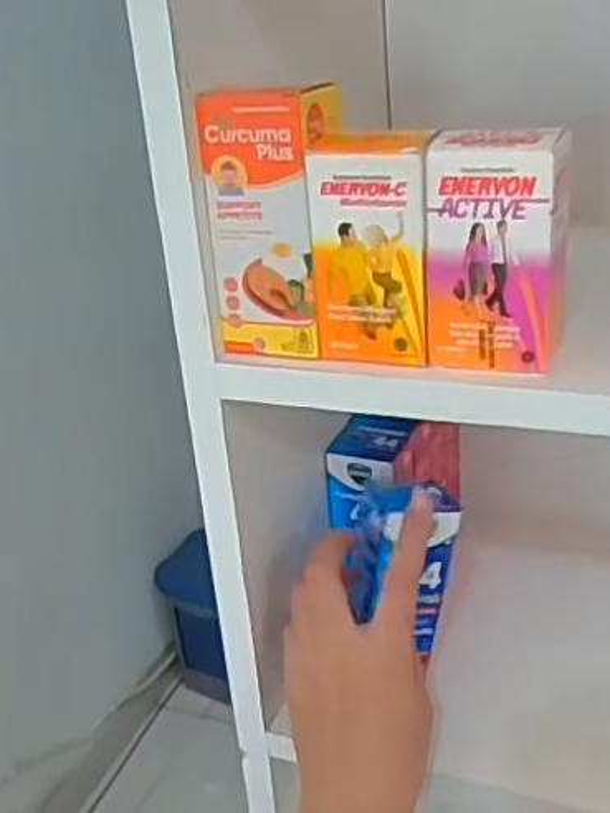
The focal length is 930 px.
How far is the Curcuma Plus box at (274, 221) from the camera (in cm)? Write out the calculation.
Opposite edges: (266, 87), (283, 358)
Actual span ≈ 11.8 cm
Span in pixels = √((283 − 266)² + (358 − 87)²) = 272 px
Depth = focal length × actual span / span in pixels = 930 × 11.8 / 272 = 40.3 cm
